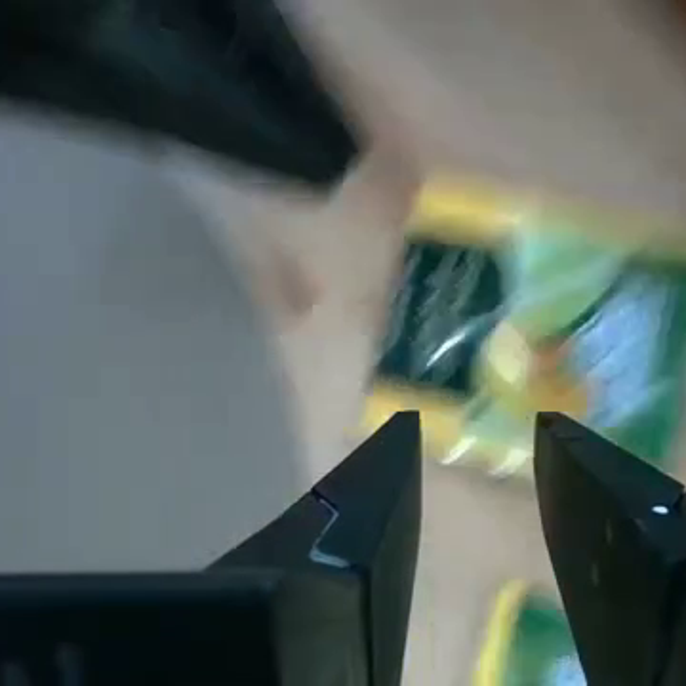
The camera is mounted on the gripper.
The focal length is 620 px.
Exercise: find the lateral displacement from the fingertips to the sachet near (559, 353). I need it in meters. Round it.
right: 0.02m

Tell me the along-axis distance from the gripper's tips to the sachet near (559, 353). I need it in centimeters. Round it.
4cm

